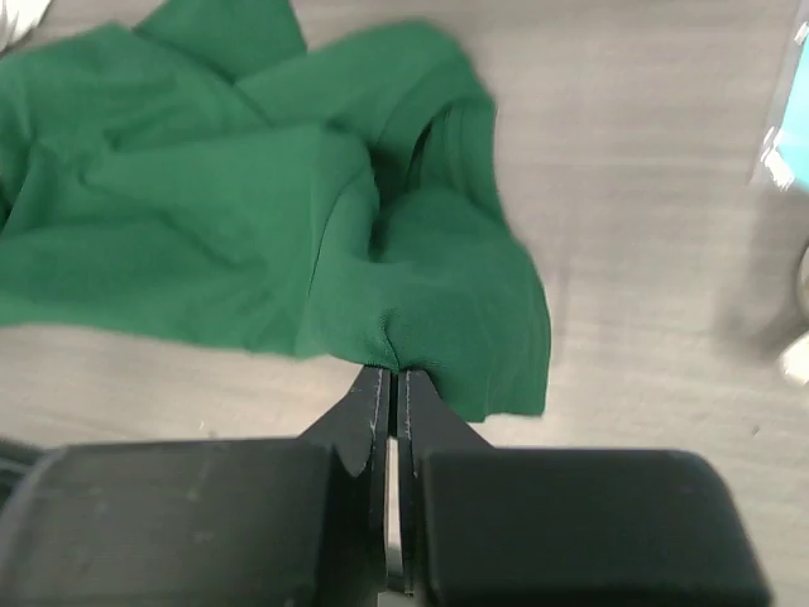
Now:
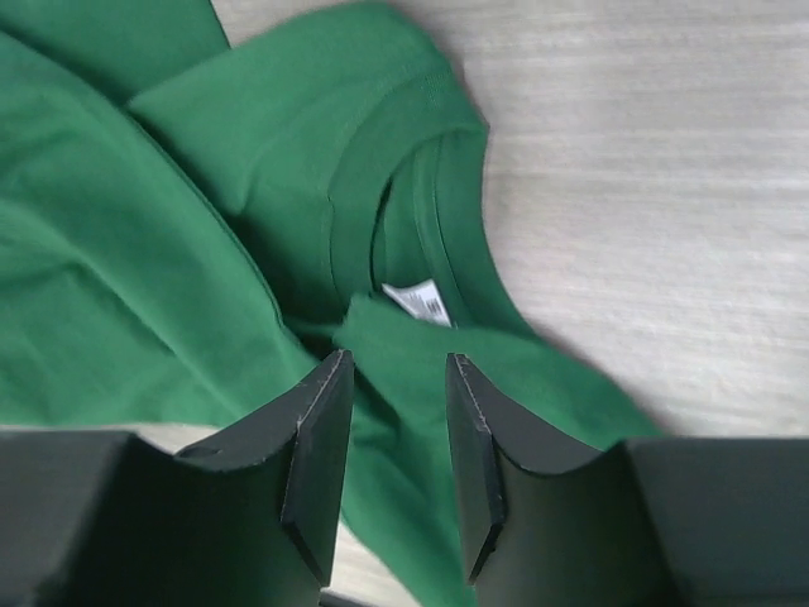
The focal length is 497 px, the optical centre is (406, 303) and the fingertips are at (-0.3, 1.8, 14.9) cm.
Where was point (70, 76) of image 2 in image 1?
[196, 63]
